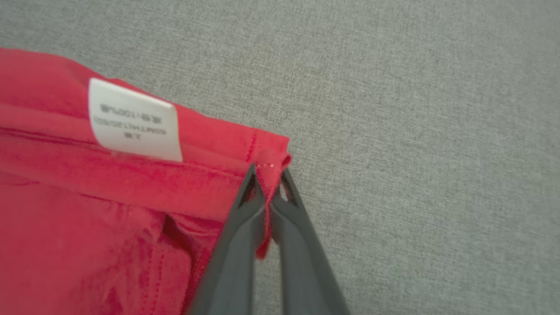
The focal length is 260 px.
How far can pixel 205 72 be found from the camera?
0.142m

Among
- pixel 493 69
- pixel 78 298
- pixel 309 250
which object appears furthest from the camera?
pixel 493 69

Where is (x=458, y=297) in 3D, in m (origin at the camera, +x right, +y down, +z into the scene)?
(0.088, 0.069, 0.134)

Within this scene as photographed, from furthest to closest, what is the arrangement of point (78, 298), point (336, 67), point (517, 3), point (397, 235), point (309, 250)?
point (517, 3), point (336, 67), point (397, 235), point (78, 298), point (309, 250)

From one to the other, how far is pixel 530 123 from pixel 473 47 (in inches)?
2.39

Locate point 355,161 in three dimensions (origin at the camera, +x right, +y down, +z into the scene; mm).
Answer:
(40, 2, 142)

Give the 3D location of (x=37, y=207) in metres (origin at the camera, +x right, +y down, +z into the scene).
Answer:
(-0.109, 0.023, 0.106)

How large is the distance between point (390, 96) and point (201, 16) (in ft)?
0.406

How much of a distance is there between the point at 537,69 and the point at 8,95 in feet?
1.030

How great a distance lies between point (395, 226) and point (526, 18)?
8.09 inches

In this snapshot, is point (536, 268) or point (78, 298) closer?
point (78, 298)

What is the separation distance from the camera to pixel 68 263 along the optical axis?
103 millimetres

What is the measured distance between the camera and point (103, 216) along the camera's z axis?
4.29 inches

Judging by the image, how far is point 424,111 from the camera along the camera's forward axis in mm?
158

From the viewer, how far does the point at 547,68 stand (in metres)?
0.189

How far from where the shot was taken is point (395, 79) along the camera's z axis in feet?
0.528

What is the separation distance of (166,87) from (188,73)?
15mm

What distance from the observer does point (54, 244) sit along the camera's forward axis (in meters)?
0.104

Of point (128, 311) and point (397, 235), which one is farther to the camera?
point (397, 235)

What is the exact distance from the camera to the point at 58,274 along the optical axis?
101 millimetres

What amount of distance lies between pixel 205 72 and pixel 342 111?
3.18 inches

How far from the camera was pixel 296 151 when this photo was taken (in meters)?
0.138

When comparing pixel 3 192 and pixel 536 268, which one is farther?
pixel 536 268
